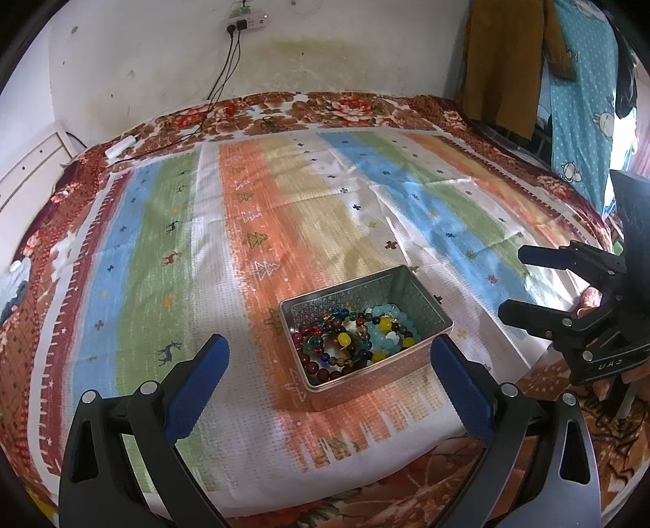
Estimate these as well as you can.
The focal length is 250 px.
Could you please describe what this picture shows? The picture shows a rectangular container of multicoloured beaded items on a striped cloth laid over a floral-patterned cover, with dark gripper parts at the edges and garments hanging in the background.
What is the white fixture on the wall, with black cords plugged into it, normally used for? Supplying electrical power
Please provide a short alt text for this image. A container of colourful beaded jewellery rests on a striped cloth, with black and blue gripper jaws in the foreground.
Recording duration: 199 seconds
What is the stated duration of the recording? The stated duration of the recording is 199 seconds.
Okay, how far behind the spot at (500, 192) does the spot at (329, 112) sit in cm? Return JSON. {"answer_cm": 28.7}
